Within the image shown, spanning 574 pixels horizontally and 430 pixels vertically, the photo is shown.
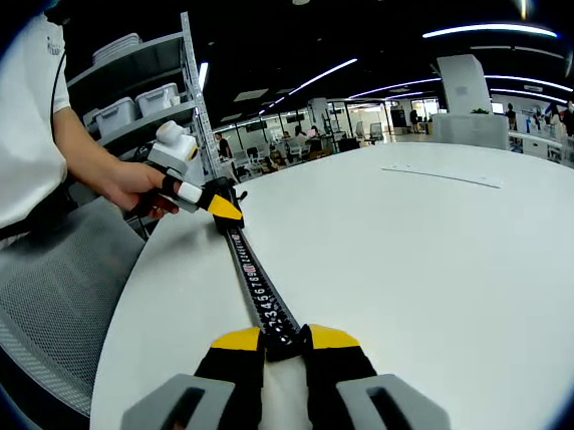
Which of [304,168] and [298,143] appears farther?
[298,143]

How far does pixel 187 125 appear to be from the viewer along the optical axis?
1.53m

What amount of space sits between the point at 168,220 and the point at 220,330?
1.725 ft

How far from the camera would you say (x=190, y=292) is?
0.639 feet

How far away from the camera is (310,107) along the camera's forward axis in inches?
220.32

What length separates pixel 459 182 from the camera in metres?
0.29

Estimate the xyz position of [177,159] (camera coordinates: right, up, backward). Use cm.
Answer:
(-16.6, 8.6, -28.5)

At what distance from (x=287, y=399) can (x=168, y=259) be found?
0.929 feet

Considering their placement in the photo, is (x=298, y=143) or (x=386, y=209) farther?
(x=298, y=143)

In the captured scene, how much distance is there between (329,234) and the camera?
0.793ft

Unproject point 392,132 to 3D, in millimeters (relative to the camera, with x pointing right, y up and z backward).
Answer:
(3040, 2414, -5274)

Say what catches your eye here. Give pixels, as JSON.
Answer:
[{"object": "mesh chair", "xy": [47, 311]}]

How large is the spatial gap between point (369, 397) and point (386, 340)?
6.6 centimetres

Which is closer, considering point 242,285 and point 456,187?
point 242,285

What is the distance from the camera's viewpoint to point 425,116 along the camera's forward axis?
4627mm

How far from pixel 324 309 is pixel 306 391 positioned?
0.209ft

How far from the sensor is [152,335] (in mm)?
138

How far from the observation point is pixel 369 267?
0.552ft
